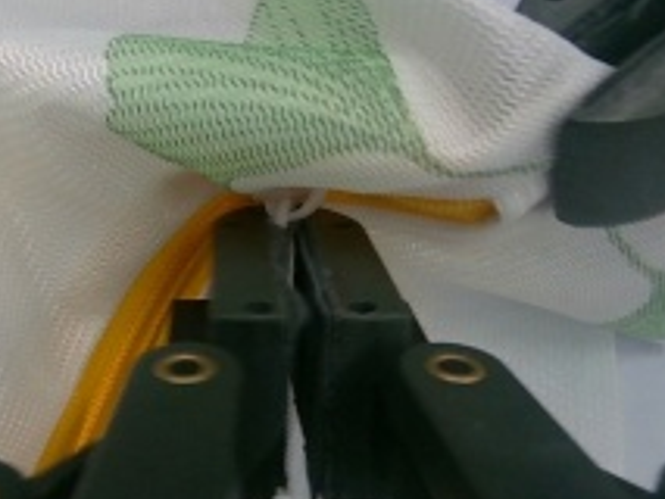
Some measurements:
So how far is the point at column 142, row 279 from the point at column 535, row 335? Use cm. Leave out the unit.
7.8

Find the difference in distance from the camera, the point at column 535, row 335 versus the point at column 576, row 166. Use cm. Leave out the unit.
5.8

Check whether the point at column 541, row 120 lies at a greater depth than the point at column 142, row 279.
no

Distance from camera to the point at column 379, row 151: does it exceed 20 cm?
no

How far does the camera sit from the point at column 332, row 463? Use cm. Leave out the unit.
7.2

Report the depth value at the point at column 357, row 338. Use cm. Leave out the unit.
7.2

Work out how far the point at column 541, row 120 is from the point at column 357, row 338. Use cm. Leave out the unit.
3.1

